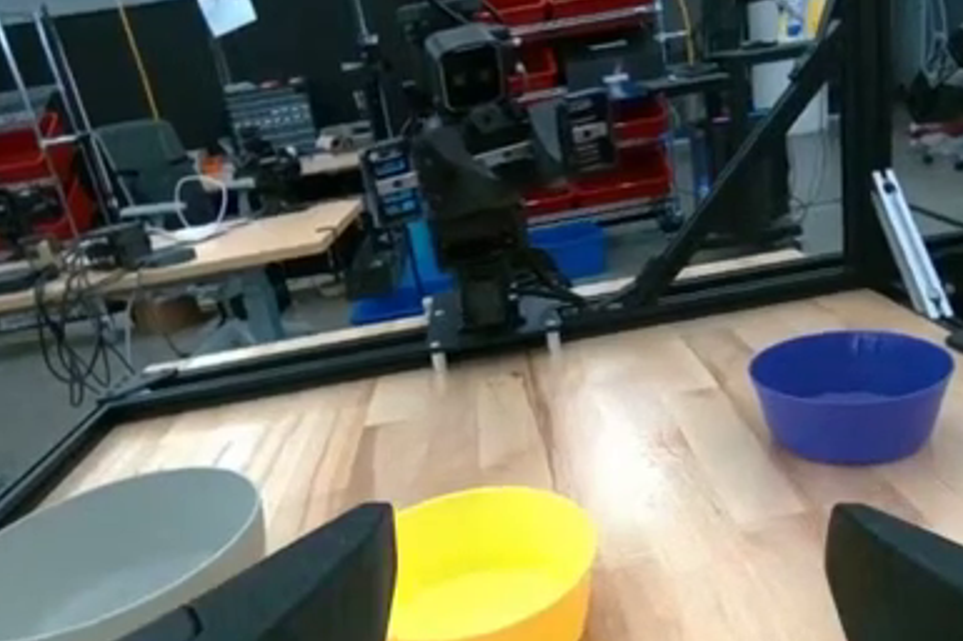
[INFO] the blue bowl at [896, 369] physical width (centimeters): 9.8
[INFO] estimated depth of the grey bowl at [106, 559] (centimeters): 46.0
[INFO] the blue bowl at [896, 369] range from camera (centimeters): 51.1
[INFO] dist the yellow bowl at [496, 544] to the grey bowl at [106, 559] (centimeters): 23.1
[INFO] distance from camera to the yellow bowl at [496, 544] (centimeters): 41.5
